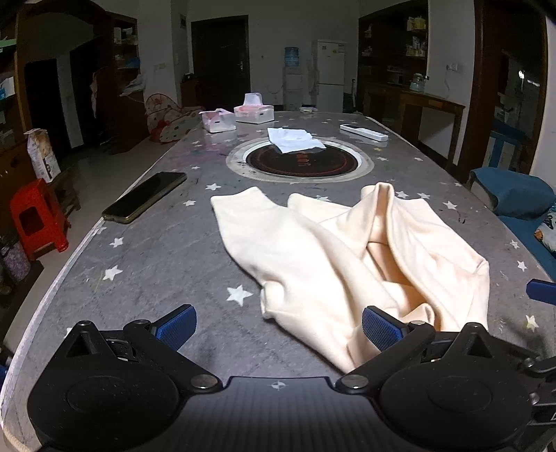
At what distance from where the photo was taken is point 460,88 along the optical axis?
66.76 inches

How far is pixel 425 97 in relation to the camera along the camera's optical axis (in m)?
1.726

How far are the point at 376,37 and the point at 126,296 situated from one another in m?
4.843

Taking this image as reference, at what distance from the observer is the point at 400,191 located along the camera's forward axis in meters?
0.402

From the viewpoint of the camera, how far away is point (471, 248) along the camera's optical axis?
0.847ft

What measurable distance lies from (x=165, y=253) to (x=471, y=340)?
0.295 meters

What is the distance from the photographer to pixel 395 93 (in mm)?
1801

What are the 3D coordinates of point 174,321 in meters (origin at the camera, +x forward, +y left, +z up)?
(0.108, 0.048, -0.035)

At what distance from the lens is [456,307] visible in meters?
0.191

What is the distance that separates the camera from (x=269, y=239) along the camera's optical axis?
0.276 meters

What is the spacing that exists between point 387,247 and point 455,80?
108.04 inches

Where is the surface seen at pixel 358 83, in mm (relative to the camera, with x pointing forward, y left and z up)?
(3882, -1439, 2934)

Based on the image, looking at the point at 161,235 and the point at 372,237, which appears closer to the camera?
the point at 372,237

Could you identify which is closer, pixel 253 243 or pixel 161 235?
pixel 253 243

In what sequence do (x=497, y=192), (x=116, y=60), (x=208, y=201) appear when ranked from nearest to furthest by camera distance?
(x=208, y=201)
(x=497, y=192)
(x=116, y=60)

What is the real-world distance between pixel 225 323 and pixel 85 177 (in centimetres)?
333.8

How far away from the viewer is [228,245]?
0.279 meters

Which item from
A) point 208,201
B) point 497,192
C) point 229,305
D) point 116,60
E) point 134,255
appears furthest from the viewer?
point 116,60

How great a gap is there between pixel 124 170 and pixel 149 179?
2.576 m

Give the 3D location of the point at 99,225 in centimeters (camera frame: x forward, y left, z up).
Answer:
(34.0, 28.9, 3.1)

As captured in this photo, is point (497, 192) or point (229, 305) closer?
point (229, 305)

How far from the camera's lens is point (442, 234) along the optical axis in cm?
28.8

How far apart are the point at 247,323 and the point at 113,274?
17.4 centimetres
